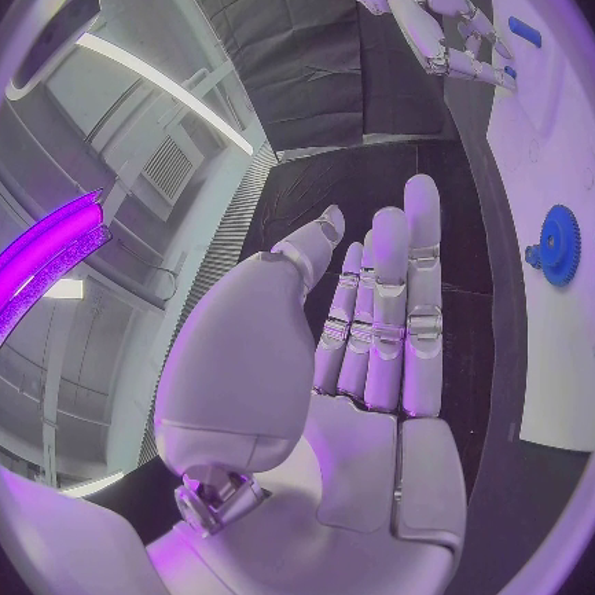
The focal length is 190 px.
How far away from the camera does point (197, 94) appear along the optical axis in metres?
1.228

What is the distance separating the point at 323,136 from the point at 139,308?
1.742 m

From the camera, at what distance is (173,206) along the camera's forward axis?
5.141ft

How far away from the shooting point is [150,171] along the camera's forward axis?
121.0cm

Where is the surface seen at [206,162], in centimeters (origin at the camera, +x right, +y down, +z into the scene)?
(-104.7, -122.8, 177.1)

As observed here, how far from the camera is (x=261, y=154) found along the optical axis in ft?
5.312

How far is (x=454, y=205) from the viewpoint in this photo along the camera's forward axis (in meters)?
0.658

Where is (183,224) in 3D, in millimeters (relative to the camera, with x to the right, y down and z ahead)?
(-1112, -557, 1561)

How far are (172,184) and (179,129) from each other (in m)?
0.469

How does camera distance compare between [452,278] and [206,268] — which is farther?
[206,268]

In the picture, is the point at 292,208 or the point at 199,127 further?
the point at 199,127

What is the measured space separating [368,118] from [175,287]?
1.639 m

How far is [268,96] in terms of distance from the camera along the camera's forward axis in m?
0.937

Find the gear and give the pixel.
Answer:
(559, 243)

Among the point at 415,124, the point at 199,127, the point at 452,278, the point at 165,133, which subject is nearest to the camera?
the point at 452,278

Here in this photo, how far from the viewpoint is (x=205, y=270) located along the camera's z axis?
1249 mm

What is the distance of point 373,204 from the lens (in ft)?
2.783

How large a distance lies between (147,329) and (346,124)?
1.880m
